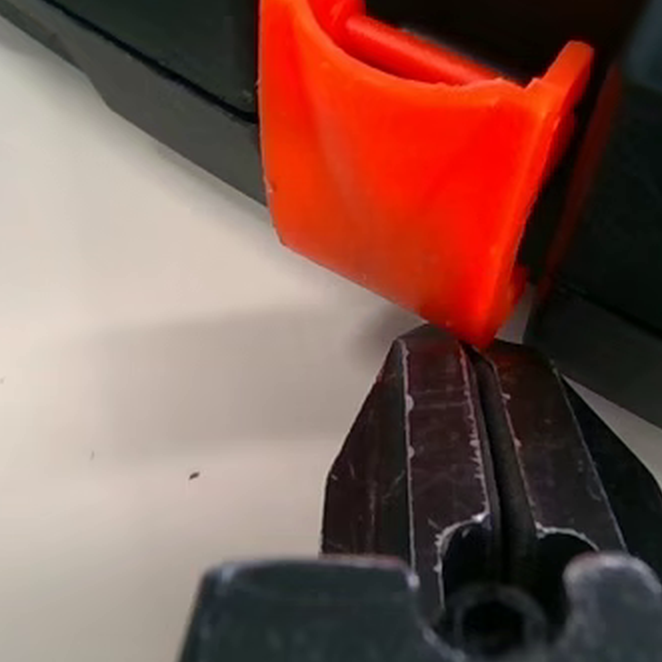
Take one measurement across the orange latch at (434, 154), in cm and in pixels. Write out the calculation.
Actual span ≈ 2.7 cm
Endpoints: (260, 82), (534, 196)
Span in the image = sqrt((534 - 260)^2 + (196 - 82)^2) = 297 px
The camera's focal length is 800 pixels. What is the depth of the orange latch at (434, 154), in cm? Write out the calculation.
Depth = focal length * actual span / span in the image = 800 * 2.7 / 297 = 7.3 cm
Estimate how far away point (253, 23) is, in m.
0.078
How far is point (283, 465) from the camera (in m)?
0.104
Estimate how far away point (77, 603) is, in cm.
9.7
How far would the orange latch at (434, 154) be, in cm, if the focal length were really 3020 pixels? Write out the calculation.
Depth = focal length * actual span / span in the image = 3020 * 2.7 / 297 = 27.5 cm
